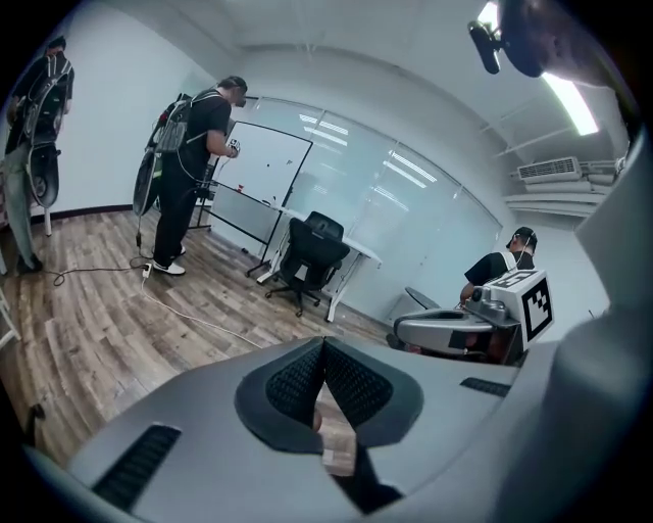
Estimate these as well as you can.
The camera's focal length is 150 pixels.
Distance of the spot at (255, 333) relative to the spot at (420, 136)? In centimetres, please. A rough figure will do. about 292 cm
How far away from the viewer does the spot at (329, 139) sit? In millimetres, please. about 1712 mm
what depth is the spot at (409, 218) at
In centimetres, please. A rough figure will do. about 182 cm
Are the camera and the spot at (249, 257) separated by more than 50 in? yes
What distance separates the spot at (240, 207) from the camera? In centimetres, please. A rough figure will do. about 205 cm
